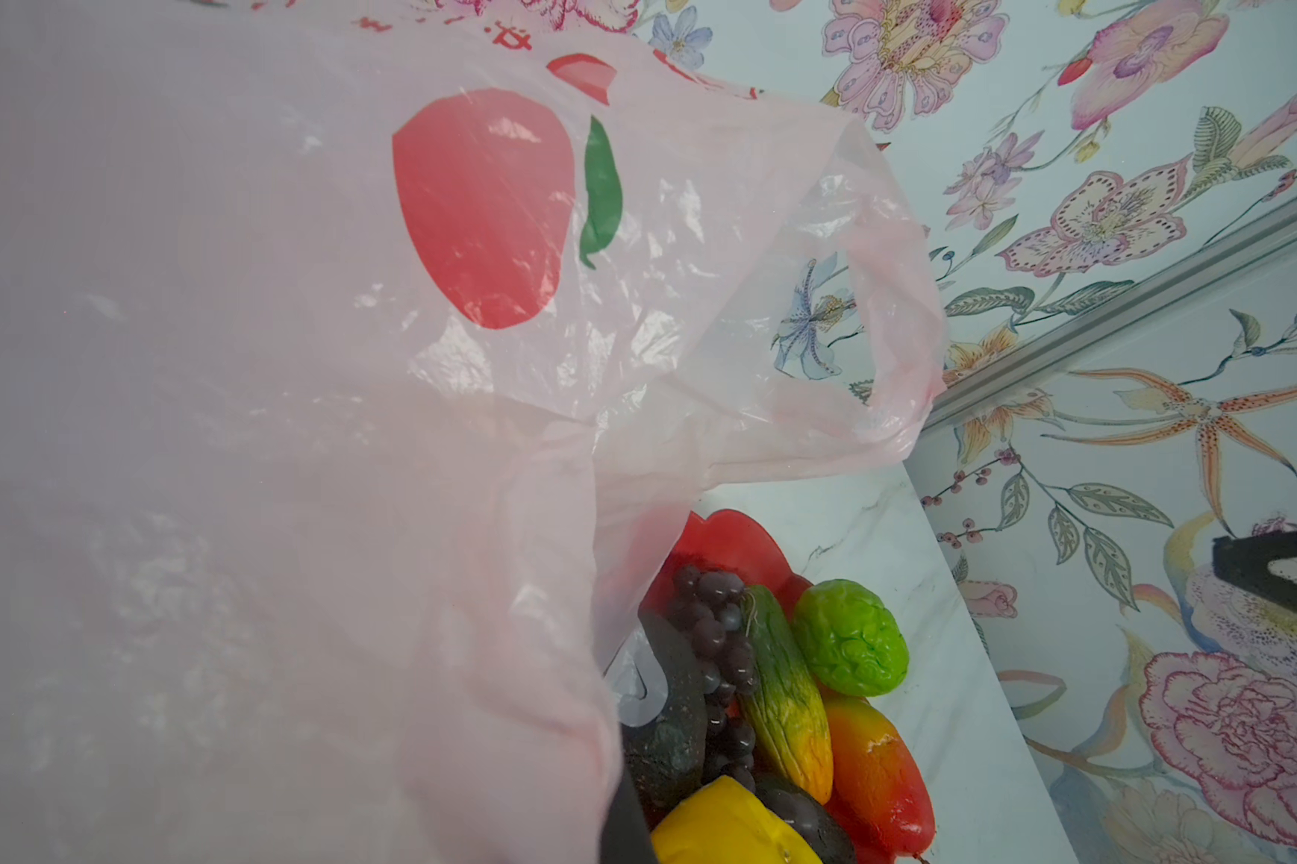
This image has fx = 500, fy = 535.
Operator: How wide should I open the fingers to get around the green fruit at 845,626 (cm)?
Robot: Just about 6.0 cm.
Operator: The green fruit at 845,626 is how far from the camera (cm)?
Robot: The depth is 31.5 cm.
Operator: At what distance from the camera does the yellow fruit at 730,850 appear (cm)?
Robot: Roughly 18.8 cm.
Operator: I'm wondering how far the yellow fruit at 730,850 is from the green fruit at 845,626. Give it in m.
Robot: roughly 0.172 m
